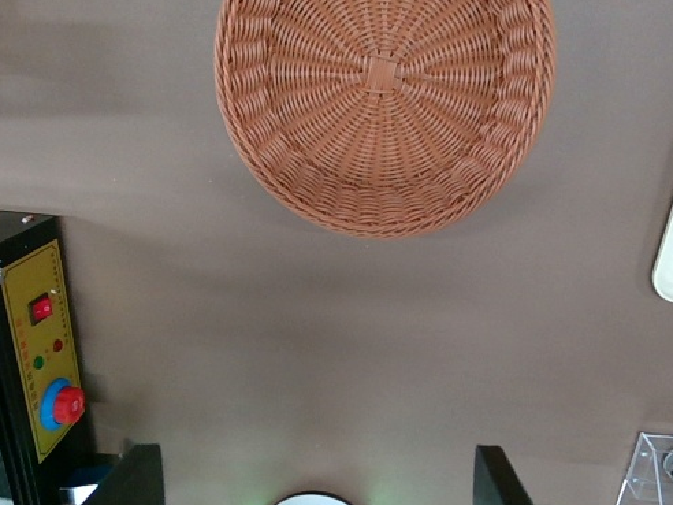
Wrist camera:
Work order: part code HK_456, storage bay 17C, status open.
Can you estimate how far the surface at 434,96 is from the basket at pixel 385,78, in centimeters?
about 4.9 cm
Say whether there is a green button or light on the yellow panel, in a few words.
Yes, there is.
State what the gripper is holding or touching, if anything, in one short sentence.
The gripper isn't visibly holding or touching anything.
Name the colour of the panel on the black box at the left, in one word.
Yellow
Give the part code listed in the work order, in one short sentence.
The part code is HK_456.
